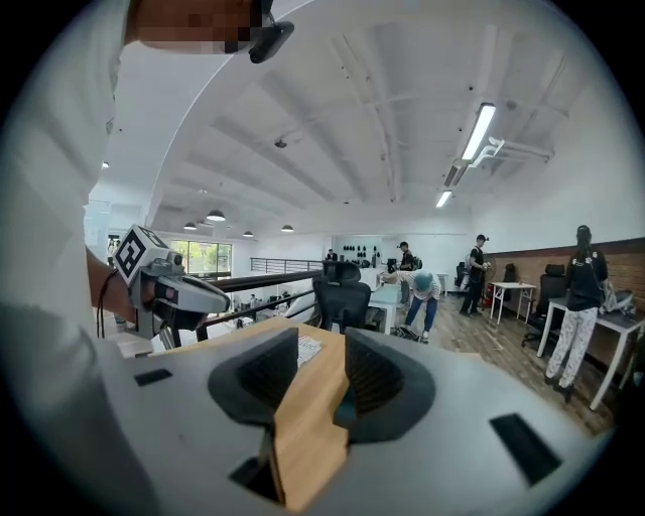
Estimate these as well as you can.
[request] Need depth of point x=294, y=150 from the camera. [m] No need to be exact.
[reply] I'd say 3.09 m.
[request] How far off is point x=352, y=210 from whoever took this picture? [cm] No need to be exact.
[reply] 600 cm or so.
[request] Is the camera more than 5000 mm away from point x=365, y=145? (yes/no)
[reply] no
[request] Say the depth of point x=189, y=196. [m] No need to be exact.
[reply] About 4.33 m from the camera.
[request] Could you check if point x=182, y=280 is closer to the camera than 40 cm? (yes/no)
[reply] yes
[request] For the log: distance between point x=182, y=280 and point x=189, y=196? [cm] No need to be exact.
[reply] Approximately 665 cm.
